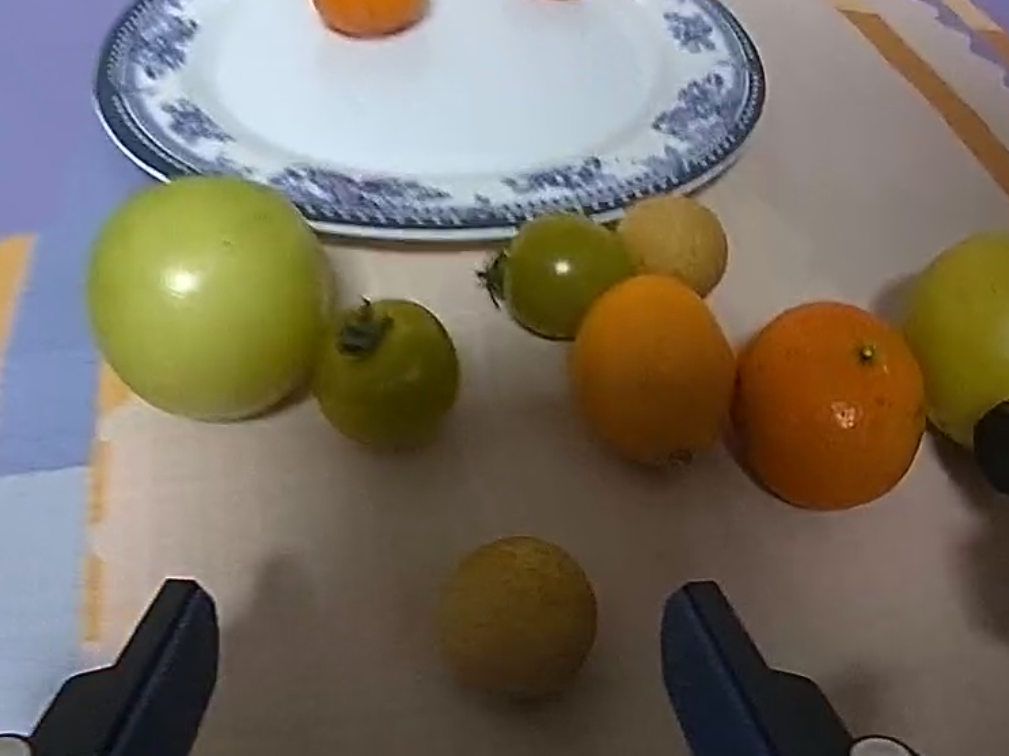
Tell me whether the blue-patterned white plate located at (519, 105) needs to go down or up in the image to reach the small brownish-yellow round fruit located at (519, 607).
=> down
Vertical direction only, in the image: which way is the small brownish-yellow round fruit located at (519, 607) from the green apple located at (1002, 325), up or down?
=> down
is the green apple left or right of the small brownish-yellow round fruit located at (519, 607) in this picture?
=> right
Does sliding the blue-patterned white plate located at (519, 105) across to the small brownish-yellow round fruit located at (519, 607) bring it closer to the camera or take it farther from the camera?
=> closer
Which way does the green apple need to move relative to the camera to reach the blue-patterned white plate located at (519, 105), farther or closer?
=> farther
Based on the photo, is the small brownish-yellow round fruit located at (519, 607) too wide to grip with fingers that open to 0.6 inches?
=> yep
Which way along the image's horizontal axis does the blue-patterned white plate located at (519, 105) need to go to meet the green apple? Reply with left or right.
=> right
